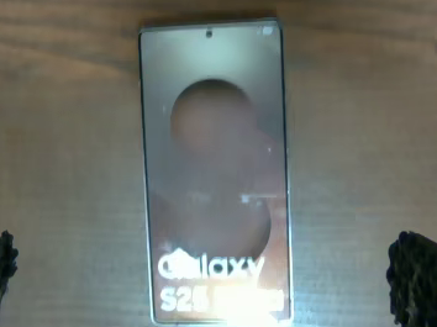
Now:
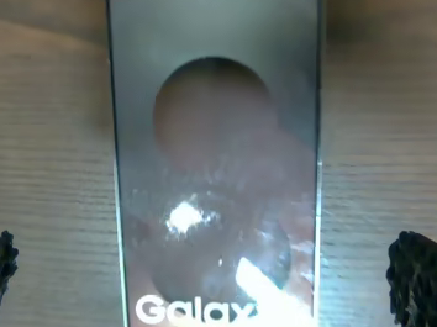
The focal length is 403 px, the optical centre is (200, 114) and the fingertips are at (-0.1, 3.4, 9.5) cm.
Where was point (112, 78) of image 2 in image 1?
[144, 95]
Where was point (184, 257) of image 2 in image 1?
[194, 223]
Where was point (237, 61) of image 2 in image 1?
[228, 81]
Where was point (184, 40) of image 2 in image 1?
[191, 67]
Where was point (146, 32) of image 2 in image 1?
[165, 63]
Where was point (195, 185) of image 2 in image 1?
[201, 171]
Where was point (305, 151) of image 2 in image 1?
[277, 146]
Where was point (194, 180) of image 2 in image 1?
[200, 167]
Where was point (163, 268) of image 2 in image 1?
[179, 233]
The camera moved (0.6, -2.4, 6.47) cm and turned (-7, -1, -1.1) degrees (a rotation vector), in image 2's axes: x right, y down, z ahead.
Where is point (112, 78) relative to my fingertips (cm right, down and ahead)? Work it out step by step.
In image 1: (144, 95)
Lens distortion: small
Without the rotation = (144, 95) rotated by (7, 1, 1.1) degrees = (151, 44)
Parallax in x = 151 - 112 = 39 px
Pixels from centre = 151 - 200 = -49 px
Depth = (focal length * move right - pixels from centre * move ahead) / parallax = (403 * 0.6 - (-49) * 6.47) / 39 = (241.8 - (-317.03)) / 39 = 558.83 / 39 = 14.3 cm
Right of the camera = (x - centre x) * depth / focal length = (112 - 200) * 14.3 / 403 = -3.1 cm
Down from the camera = (y - centre y) * depth / focal length = (78 - 114) * 14.3 / 403 = -1.3 cm
Offset = (right, down, depth) - fingertips = (-3.1, -1.3, 14.3) - (-0.1, 3.4, 9.5) = (-3.0, -4.7, 4.8) cm
Between the fingers? no
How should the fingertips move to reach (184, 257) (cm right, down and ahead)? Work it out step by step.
In image 1: (194, 223)
Lens distortion: small
Without the rotation = (194, 223) rotated by (7, 1, 1.1) degrees = (200, 172)
Parallax in y = 172 - 257 = -85 px
Pixels from centre = 172 - 114 = 58 px
Depth = (focal length * move down - pixels from centre * move ahead) / parallax = (403 * (-2.4) - 58 * 6.47) / (-85) = (-967.2 - 375.26) / (-85) = -1342.46 / (-85) = 15.8 cm
Right of the camera = (x - centre x) * depth / focal length = (184 - 200) * 15.8 / 403 = -0.6 cm
Down from the camera = (y - centre y) * depth / focal length = (257 - 114) * 15.8 / 403 = 5.6 cm
Offset = (right, down, depth) - fingertips = (-0.6, 5.6, 15.8) - (-0.1, 3.4, 9.5) = (-0.5, 2.2, 6.3) cm
Between the fingers? no
